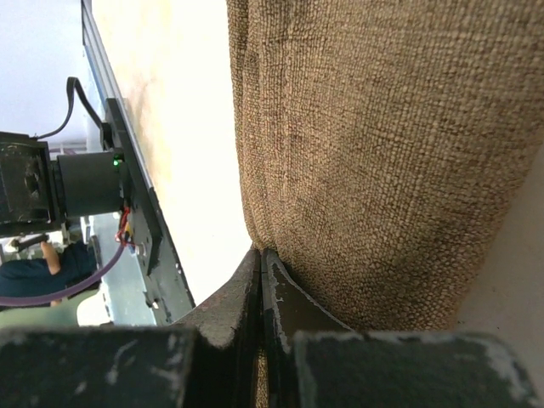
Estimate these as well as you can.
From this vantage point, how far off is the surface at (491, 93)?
approximately 0.064m

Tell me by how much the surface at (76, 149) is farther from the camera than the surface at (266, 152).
approximately 0.558m

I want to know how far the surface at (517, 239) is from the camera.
approximately 0.074m

